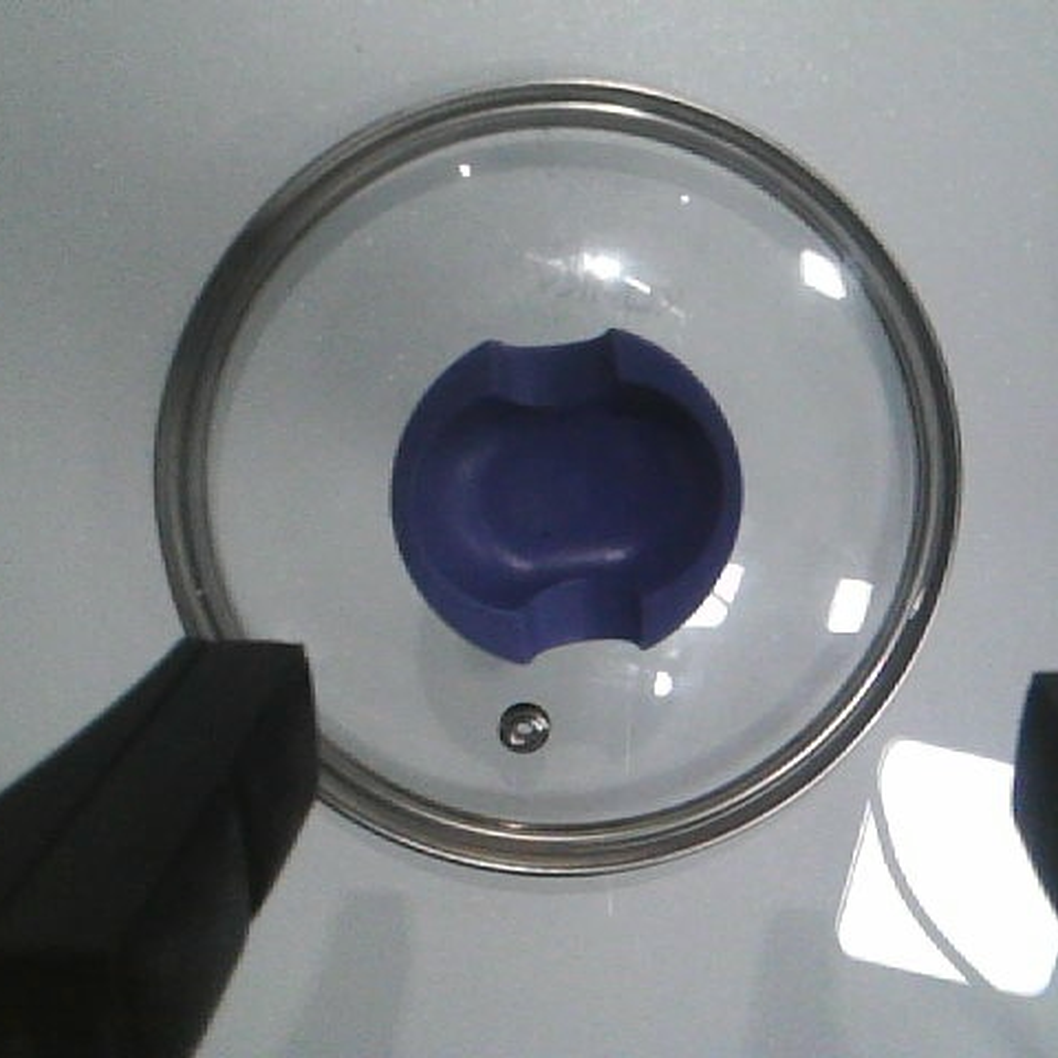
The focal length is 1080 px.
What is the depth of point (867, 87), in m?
0.241
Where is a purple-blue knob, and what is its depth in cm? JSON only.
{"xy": [571, 497], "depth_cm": 19.2}
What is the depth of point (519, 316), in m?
0.236
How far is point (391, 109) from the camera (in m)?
0.231
